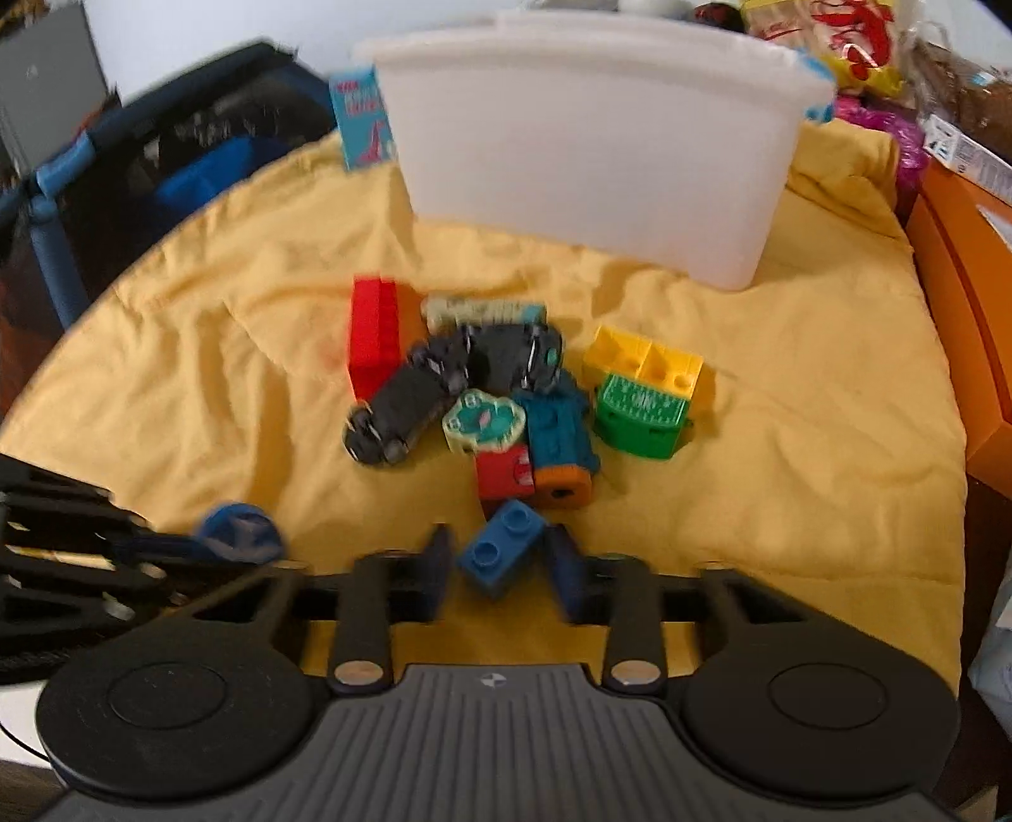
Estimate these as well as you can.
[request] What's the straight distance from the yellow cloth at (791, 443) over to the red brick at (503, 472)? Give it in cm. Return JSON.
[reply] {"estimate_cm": 12.9}
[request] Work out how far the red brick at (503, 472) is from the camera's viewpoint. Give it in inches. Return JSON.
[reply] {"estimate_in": 6.9}
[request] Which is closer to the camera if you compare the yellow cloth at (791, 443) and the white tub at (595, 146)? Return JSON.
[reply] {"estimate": "yellow cloth"}
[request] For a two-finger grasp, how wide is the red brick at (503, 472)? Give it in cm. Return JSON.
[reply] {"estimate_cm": 2.1}
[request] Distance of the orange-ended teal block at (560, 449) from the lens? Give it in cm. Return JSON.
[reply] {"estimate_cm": 17.7}
